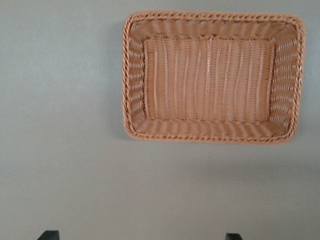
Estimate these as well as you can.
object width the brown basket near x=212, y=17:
24 cm
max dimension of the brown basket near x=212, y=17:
34 cm
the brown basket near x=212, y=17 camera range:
52 cm
